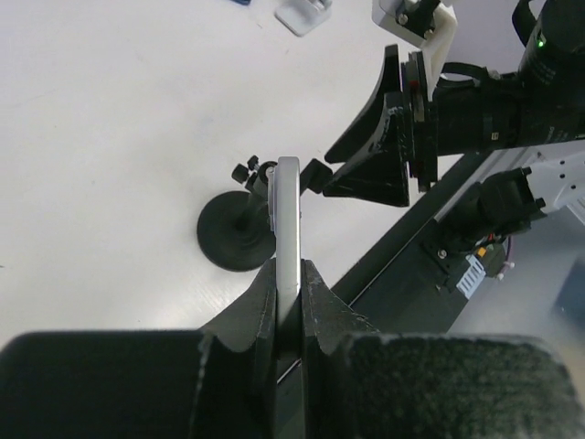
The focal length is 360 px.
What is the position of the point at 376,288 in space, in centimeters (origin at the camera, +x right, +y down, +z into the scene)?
(11.9, 9.2, 52.2)

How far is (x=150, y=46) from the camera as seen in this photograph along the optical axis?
53.5cm

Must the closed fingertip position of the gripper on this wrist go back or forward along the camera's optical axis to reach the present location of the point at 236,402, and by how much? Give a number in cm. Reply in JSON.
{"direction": "back", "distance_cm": 9.5}

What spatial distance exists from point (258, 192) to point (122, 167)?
218 millimetres

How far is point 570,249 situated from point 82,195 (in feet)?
2.743

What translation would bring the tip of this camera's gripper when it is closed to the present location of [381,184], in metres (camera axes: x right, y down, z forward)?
(0.076, -0.052, 0.158)

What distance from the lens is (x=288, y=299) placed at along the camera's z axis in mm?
109

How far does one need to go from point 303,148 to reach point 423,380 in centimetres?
54.9

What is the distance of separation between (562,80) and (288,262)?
21.7 cm

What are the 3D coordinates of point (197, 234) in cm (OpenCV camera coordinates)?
(-12.4, 1.2, 45.9)

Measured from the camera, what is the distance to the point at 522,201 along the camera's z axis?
0.481 m

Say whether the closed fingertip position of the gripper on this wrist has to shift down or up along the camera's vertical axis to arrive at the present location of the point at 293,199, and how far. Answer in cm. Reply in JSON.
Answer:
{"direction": "up", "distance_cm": 2.6}

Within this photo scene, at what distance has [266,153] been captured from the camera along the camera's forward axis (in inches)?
21.27

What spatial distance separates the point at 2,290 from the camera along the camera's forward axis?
0.380 m

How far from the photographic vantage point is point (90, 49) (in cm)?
50.2

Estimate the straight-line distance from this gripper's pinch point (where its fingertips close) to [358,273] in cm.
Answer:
39.2

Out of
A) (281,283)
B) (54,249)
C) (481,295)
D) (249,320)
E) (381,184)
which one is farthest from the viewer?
(481,295)

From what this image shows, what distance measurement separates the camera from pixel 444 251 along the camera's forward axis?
57.8 centimetres

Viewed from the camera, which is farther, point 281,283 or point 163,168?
point 163,168

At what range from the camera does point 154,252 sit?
0.443 m

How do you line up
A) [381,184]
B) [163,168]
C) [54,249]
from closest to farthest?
1. [381,184]
2. [54,249]
3. [163,168]

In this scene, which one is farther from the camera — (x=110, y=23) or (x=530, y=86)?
(x=110, y=23)

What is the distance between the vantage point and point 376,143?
0.911 ft

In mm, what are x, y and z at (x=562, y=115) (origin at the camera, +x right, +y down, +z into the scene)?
(181, -74, 239)

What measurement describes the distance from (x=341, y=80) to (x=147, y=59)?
32.2cm

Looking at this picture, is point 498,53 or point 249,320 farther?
point 498,53

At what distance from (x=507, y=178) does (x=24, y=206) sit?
619 mm
